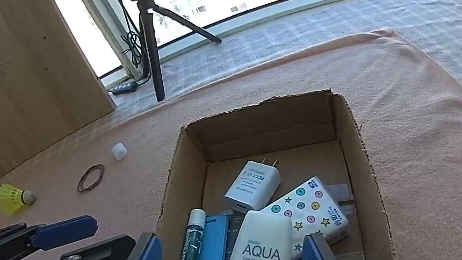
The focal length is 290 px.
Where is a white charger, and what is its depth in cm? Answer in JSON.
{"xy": [251, 184], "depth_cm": 26.5}
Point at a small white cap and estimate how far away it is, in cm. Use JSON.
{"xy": [119, 150], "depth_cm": 42.0}
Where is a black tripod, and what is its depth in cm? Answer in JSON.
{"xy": [150, 39], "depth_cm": 45.7}
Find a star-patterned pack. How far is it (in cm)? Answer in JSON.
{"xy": [311, 213], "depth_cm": 22.4}
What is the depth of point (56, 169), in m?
0.491
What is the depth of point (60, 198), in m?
0.426
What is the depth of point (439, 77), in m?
0.299
